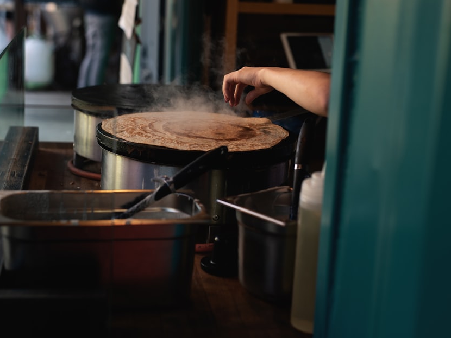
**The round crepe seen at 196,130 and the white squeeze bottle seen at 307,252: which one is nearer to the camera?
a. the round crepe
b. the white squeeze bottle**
b

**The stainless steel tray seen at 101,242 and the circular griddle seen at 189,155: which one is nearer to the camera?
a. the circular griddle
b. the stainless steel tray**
b

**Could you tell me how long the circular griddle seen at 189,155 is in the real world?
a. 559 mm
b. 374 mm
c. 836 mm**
b

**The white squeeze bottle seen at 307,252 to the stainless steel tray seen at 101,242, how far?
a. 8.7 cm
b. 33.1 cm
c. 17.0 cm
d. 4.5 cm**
b

